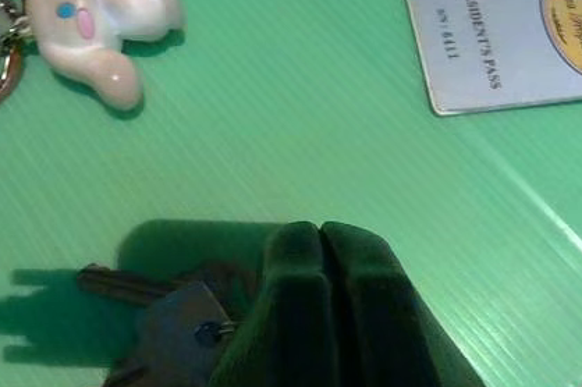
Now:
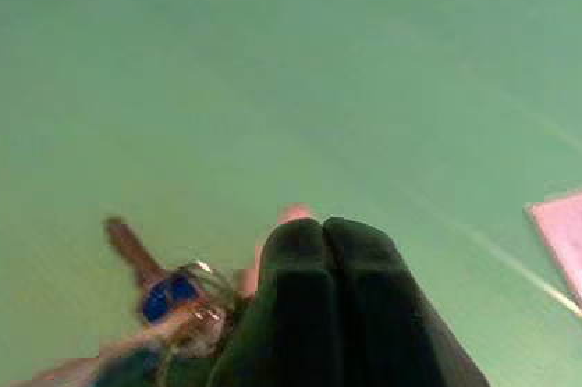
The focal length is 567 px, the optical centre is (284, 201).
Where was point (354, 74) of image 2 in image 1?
out of view
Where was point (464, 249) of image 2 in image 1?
[311, 2]
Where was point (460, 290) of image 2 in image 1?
[292, 41]
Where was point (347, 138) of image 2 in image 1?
out of view
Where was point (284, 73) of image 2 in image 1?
out of view
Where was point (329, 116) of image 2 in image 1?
out of view
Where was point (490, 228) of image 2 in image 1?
out of view
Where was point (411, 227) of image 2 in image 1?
out of view
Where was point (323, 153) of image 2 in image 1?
out of view
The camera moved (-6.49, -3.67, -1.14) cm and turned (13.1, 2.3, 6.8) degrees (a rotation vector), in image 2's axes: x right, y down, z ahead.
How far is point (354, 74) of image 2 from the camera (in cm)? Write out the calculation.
In image 1: out of view, so can't triangulate
Estimated depth ≈ 24.1 cm
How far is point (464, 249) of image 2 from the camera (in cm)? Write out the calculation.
In image 1: (311, 2)
Lens distortion: small
Without the rotation = (311, 2) rotated by (-13.1, -2.3, -6.8) degrees = (272, 138)
Shift in x = 272 - 464 = -192 px
Pixels from centre = 272 - 284 = -12 px
Depth = (focal length × move right - pixels from centre × move ahead) / shift = (567 × (-6.49) - (-12) × (-1.14)) / (-192) = (-3679.83 - 13.68) / (-192) = -3693.51 / (-192) = 19.2 cm
